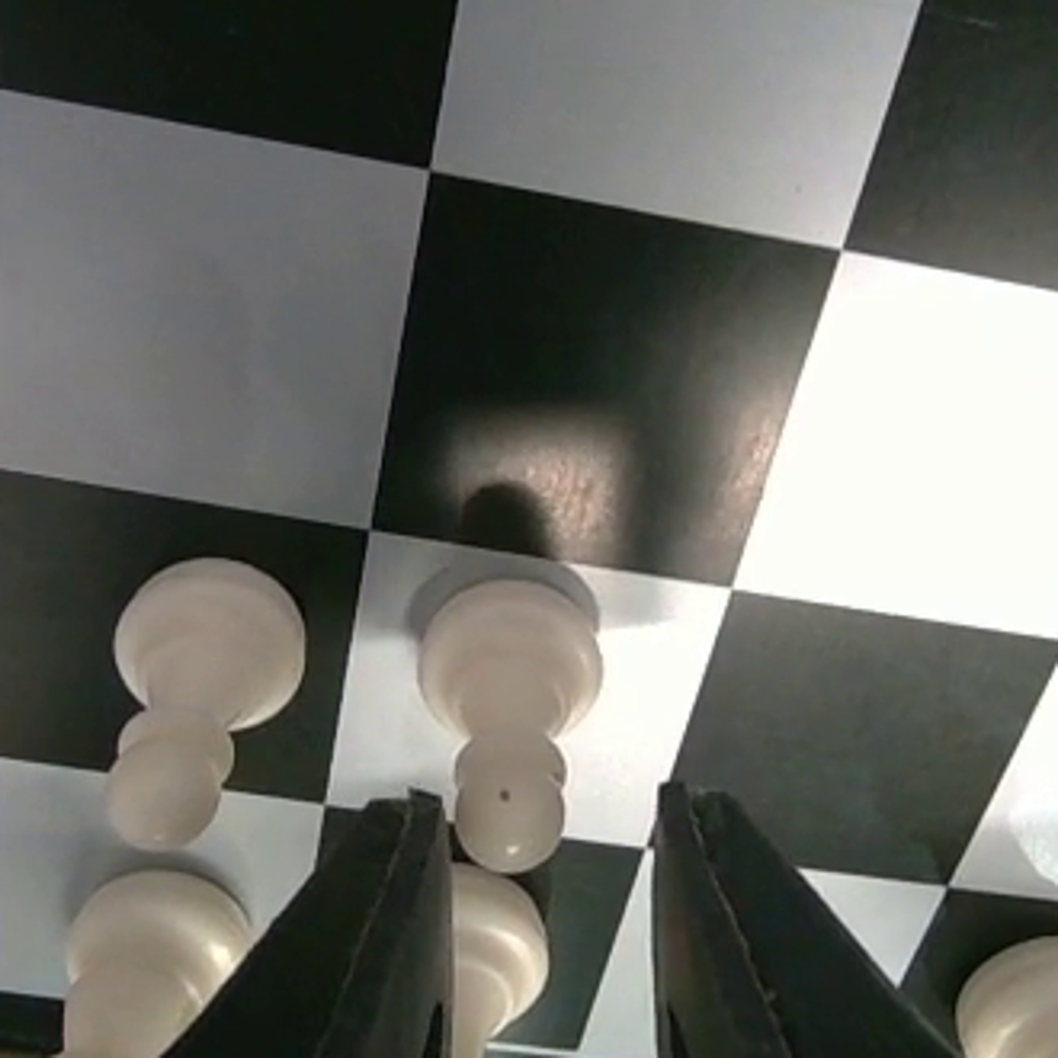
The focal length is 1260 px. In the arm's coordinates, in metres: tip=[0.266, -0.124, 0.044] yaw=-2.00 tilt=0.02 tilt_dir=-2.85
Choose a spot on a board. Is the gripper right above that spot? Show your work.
Board: at (867, 165)
Spot straight below the gripper: (555, 824)
Gap right in the picture ≈ 0.024 m
Gap up in the picture ≈ 0.048 m
Picture right, in the arm's axes = (cos(yaw), sin(yaw)) = (cos(-2.00), sin(-2.00)) = (-0.416, -0.909)
Picture up, in the arm's axes = (-sin(yaw), cos(yaw)) = (0.909, -0.416)
Move = gap right * picture right + gap up * picture up = 0.024 * (-0.416, -0.909) + 0.048 * (0.909, -0.416) = (0.034, -0.042) m
New position = tip + move = (0.266, -0.124) + (0.034, -0.042) = (0.300, -0.166) m
Length of the move = sqrt(0.034^2 + (-0.042)^2) = 0.054 m
Lined up (within 0.02 m)? 0.054 >= 0.02, so no
